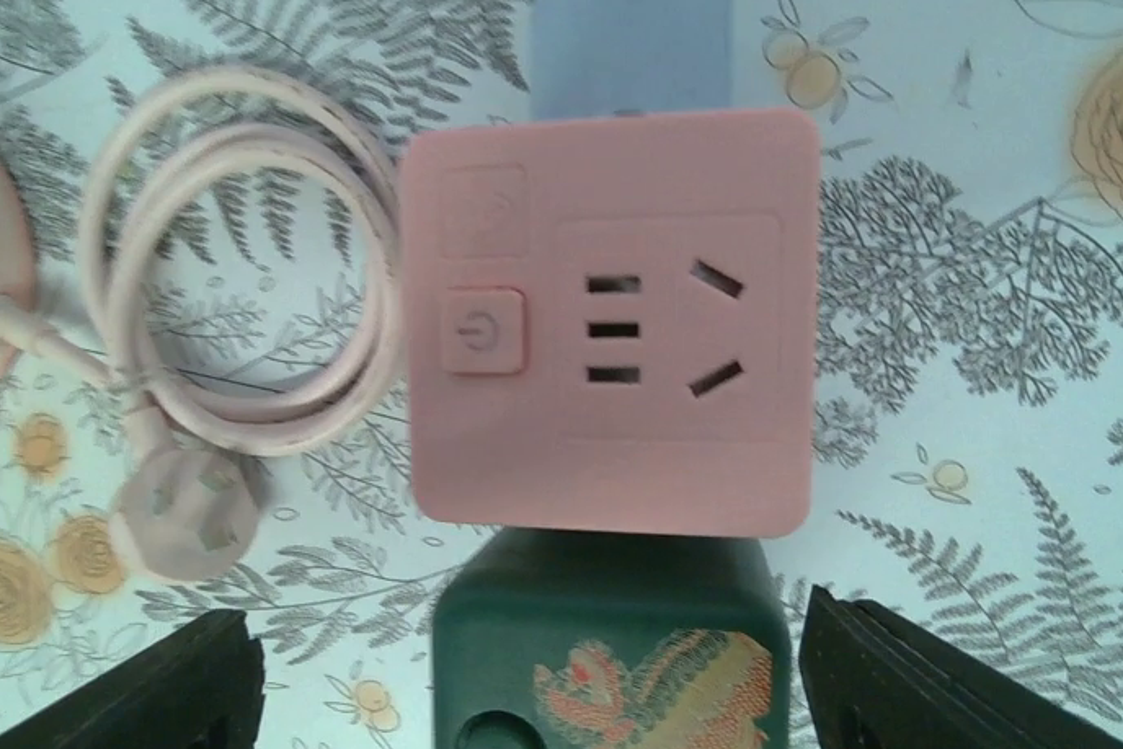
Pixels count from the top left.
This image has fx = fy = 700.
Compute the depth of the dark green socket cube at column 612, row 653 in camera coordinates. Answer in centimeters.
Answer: 10.5 cm
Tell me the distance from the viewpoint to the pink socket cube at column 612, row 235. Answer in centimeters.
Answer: 9.7 cm
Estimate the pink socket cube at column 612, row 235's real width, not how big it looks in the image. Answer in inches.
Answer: 2.3 in
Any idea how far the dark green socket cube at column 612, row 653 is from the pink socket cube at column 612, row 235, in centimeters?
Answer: 6.1 cm
